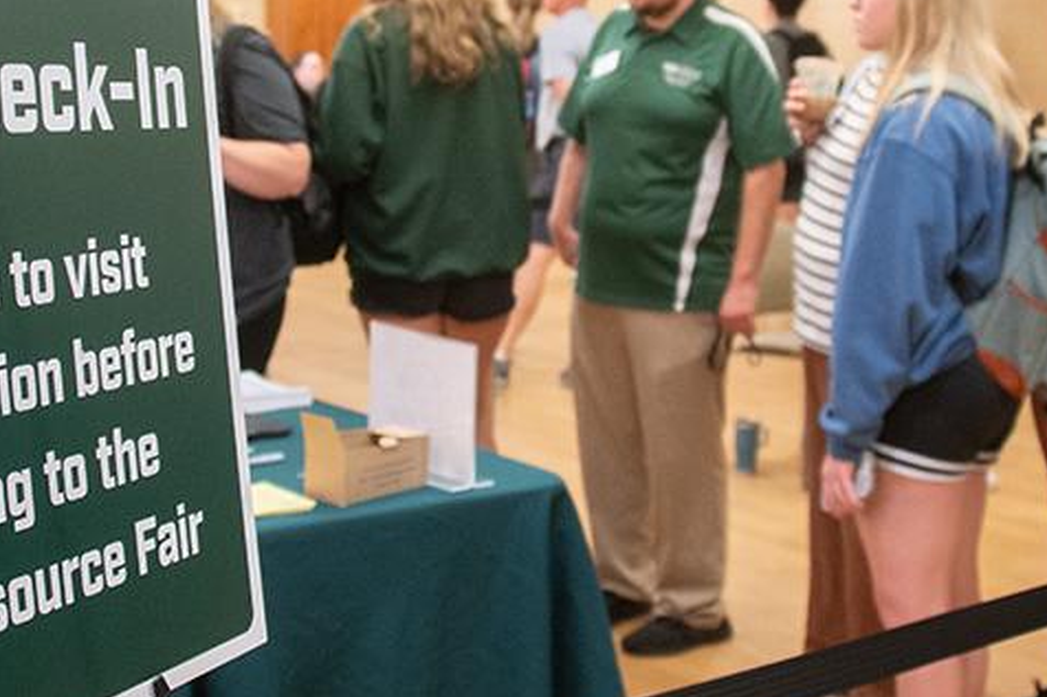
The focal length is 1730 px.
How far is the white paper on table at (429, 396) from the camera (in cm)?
258.6
